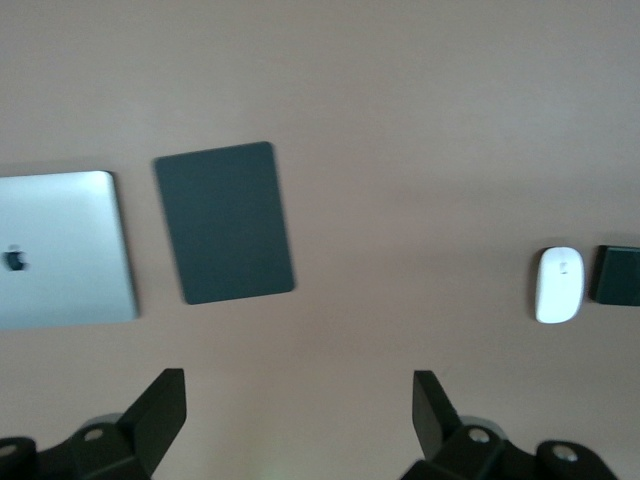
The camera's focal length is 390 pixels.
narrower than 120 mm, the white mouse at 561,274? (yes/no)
Yes
